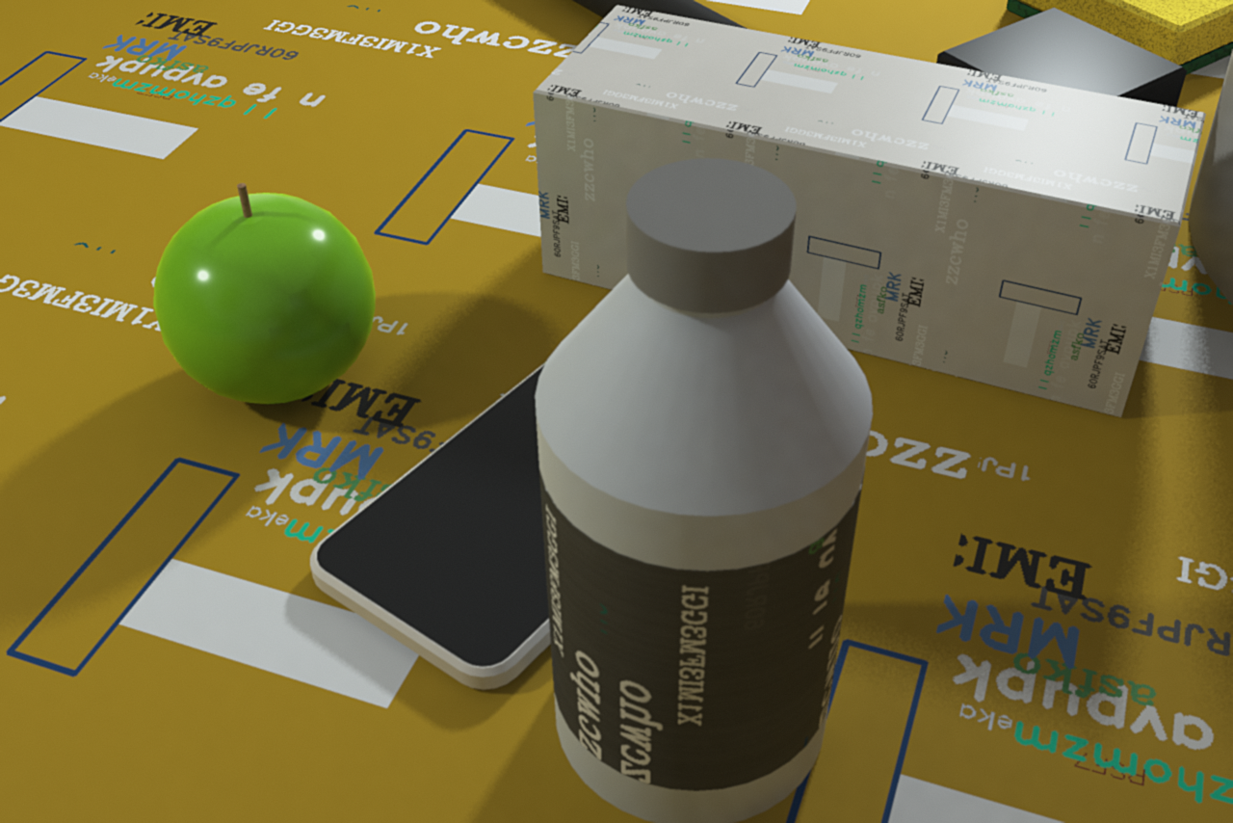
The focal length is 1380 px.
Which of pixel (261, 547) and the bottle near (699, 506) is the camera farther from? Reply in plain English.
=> Between pixel (261, 547) and the bottle near (699, 506), the object deeper in the scene is pixel (261, 547).
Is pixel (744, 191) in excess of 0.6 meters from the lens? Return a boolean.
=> False
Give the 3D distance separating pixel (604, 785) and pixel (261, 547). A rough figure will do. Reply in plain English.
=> The vector from pixel (604, 785) to pixel (261, 547) has a length of 0.13 meters.
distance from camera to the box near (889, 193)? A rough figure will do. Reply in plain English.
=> Relative to the camera, the box near (889, 193) sits at a depth of 0.40 meters.
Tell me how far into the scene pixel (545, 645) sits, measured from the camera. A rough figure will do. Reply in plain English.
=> The distance between the lens and pixel (545, 645) is 0.35 meters.
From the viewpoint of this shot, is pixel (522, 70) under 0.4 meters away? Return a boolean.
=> False
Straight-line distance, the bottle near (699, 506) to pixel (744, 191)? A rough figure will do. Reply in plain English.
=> The vector from the bottle near (699, 506) to pixel (744, 191) has a length of 0.06 meters.
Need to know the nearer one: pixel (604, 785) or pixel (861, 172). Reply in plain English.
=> Between pixel (604, 785) and pixel (861, 172), the one more in the foreground is pixel (604, 785).
